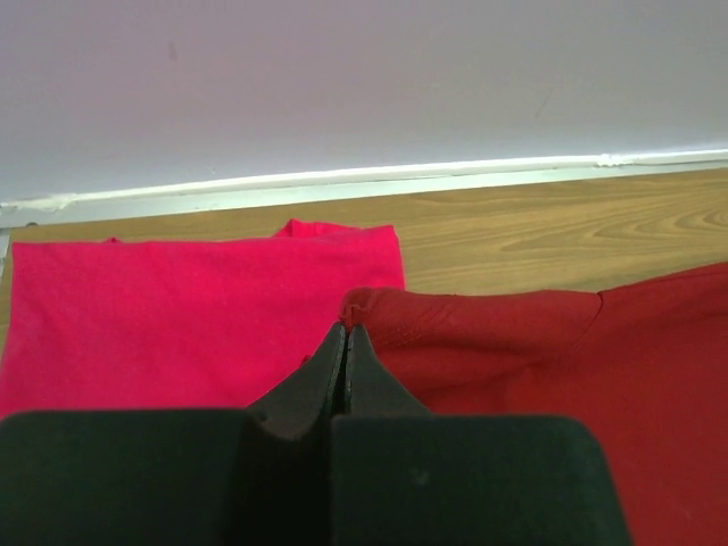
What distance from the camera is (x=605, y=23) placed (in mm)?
334

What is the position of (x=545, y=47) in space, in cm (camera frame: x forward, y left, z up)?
(34.4, -13.9, 18.0)

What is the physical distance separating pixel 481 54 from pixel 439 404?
26.7 centimetres

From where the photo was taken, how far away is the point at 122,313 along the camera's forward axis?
313mm

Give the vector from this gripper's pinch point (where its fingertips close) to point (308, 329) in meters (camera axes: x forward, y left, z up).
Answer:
(0.175, 0.036, -0.018)

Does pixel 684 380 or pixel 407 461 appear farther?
pixel 684 380

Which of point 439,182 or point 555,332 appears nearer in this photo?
point 555,332

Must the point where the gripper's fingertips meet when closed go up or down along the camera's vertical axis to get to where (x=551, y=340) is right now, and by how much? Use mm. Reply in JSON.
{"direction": "down", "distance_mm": 30}

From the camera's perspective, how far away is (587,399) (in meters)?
0.350

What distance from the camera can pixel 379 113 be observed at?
37.6 centimetres

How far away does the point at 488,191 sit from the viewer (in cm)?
43.3

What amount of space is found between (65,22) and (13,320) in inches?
7.62

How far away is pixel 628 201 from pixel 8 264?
0.564 m

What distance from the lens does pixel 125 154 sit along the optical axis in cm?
36.7

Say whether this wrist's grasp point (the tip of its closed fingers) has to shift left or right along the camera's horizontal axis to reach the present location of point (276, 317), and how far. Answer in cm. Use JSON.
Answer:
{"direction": "left", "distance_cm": 5.9}

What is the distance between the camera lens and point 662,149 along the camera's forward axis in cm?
48.6

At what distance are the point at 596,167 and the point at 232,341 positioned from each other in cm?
40.5

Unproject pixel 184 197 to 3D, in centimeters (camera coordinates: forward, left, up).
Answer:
(40.2, 16.5, 7.3)

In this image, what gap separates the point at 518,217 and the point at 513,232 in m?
0.018

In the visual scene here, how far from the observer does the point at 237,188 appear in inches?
16.18

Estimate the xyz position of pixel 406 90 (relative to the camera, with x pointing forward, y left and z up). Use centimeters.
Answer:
(36.0, -3.2, 15.2)

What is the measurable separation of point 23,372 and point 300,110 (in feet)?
0.883

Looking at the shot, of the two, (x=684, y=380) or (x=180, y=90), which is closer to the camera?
(x=180, y=90)

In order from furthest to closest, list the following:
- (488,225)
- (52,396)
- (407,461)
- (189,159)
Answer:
(488,225) > (189,159) > (52,396) > (407,461)

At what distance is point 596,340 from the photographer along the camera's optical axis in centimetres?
37.0

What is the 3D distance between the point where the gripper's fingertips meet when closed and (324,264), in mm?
197

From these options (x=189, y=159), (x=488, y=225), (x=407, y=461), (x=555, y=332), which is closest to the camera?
(x=407, y=461)
